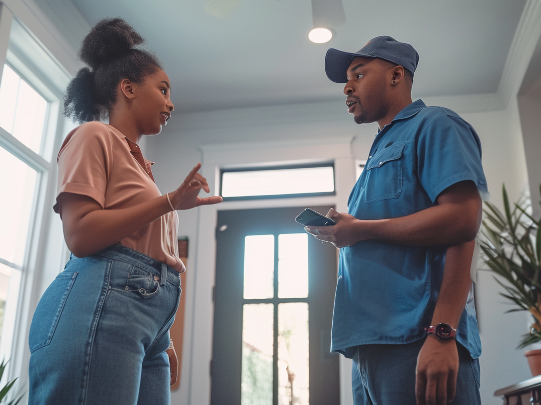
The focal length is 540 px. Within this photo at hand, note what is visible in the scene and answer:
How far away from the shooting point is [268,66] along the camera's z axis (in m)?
3.86

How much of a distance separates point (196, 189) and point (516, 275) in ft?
7.98

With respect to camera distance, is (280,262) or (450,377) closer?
(450,377)

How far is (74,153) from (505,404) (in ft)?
9.30

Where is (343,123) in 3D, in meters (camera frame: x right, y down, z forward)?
(0.58, -0.63, 4.28)

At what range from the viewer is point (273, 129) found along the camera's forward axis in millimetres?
4363

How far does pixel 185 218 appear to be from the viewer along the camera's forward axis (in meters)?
4.22

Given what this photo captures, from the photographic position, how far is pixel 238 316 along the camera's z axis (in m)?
3.89

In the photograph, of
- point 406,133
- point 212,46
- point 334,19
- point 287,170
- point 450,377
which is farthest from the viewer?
point 287,170

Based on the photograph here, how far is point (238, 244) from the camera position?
408 centimetres

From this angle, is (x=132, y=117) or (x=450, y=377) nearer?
(x=450, y=377)

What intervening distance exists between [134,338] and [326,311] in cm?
296

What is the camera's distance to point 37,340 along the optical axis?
0.95 metres

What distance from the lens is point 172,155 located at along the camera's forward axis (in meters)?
4.46

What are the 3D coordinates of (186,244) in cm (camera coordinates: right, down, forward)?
(-64, 32, 411)

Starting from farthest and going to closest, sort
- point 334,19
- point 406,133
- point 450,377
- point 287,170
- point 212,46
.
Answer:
point 287,170 → point 212,46 → point 334,19 → point 406,133 → point 450,377

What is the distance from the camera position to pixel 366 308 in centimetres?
103

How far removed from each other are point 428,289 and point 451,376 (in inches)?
6.4

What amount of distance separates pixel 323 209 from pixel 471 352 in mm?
3117

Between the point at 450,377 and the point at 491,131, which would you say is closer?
the point at 450,377

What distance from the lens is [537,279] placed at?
114 inches

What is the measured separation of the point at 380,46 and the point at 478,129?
3037 mm

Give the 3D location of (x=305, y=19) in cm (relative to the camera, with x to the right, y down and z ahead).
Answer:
(22, -115, 336)
